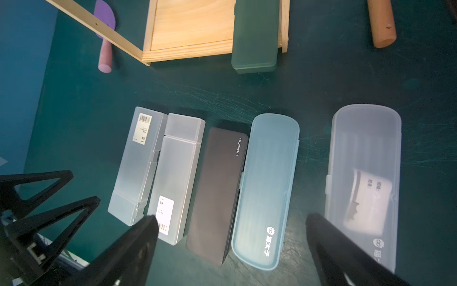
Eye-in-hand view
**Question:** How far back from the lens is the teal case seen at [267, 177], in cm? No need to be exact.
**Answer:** roughly 25 cm

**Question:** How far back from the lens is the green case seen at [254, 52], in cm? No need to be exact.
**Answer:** roughly 25 cm

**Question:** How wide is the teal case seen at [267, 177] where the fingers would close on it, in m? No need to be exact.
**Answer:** roughly 0.08 m

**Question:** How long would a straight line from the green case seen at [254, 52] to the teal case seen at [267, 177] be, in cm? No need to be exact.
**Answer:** roughly 18 cm

